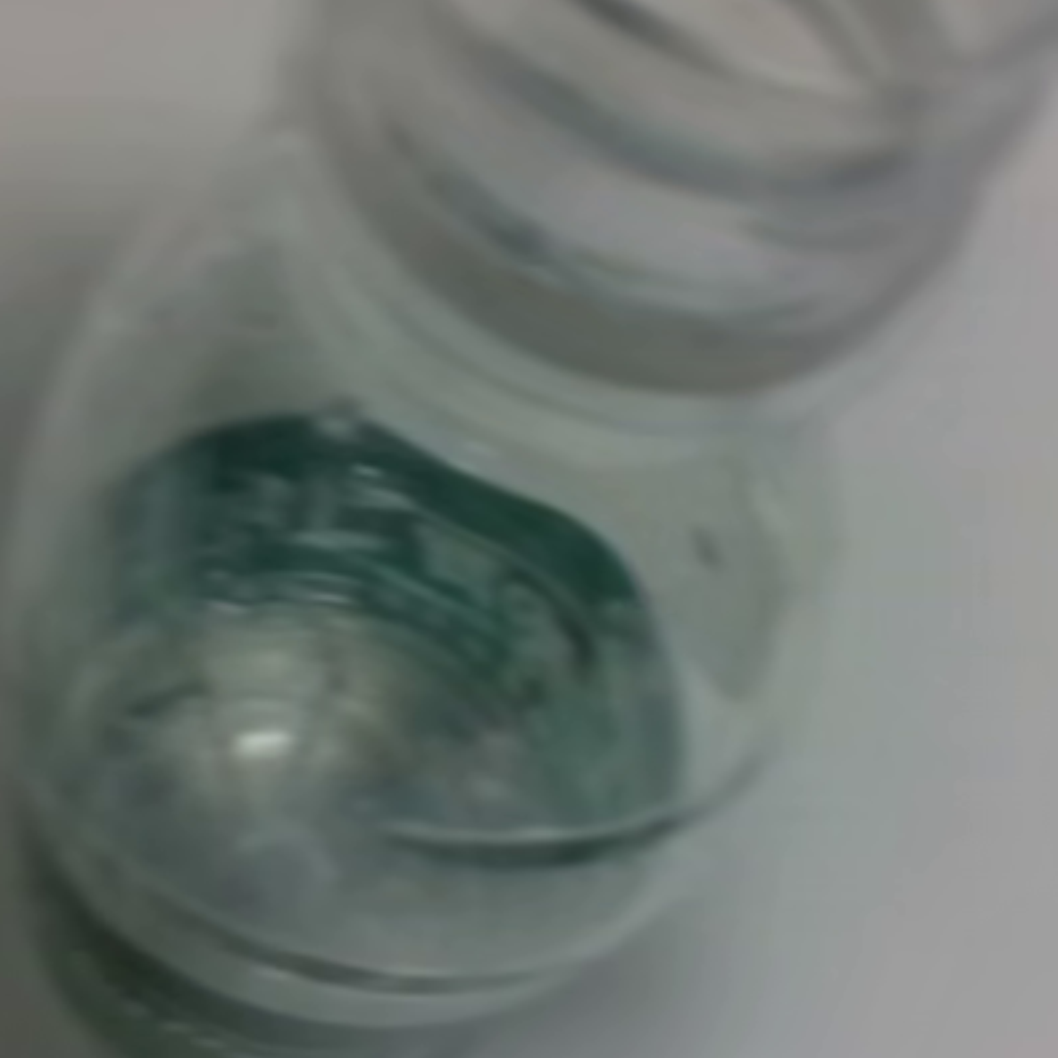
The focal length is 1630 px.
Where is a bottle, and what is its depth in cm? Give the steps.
Position in the image: (421, 539)
Endpoints: (80, 341), (813, 620)
Size in pixels = sqrt((813 - 80)**2 + (620 - 341)**2) = 784 px
Physical size ~ 11.3 cm
Distance = focal length * physical size / size in pixels = 1630 * 11.3 / 784 = 23.5 cm
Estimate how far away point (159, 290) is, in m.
0.24
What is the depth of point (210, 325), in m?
0.24
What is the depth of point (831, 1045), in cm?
20.7
